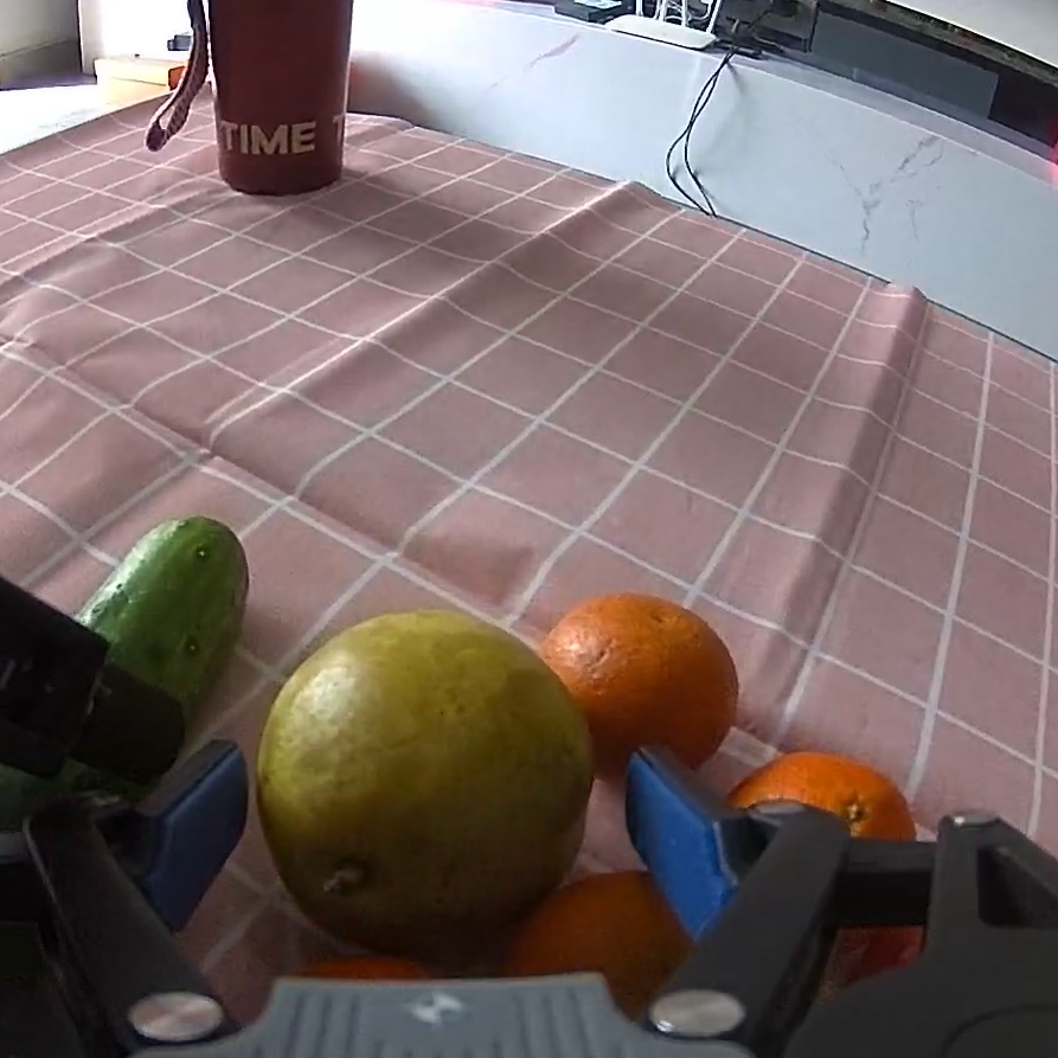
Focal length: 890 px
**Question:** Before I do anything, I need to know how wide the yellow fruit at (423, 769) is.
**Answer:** 6.0 cm.

